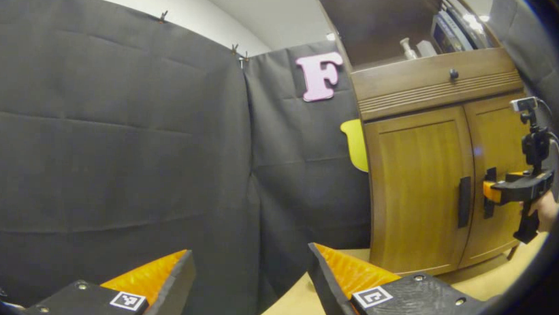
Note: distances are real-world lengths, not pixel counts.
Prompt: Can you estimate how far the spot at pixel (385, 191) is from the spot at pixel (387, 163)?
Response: It's about 6.3 centimeters.

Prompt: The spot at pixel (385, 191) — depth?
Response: The depth is 40.9 centimeters.

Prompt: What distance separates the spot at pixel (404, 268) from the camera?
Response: Maybe 37.5 centimeters.

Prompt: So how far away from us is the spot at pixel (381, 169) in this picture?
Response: 41.7 centimeters or so.

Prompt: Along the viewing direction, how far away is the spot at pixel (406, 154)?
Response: Roughly 39.9 centimeters.

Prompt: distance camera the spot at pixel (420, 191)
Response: That's 38.1 centimeters.

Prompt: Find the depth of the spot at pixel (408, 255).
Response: Roughly 37.5 centimeters.

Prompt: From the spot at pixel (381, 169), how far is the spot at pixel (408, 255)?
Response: Around 23.5 centimeters, point to point.

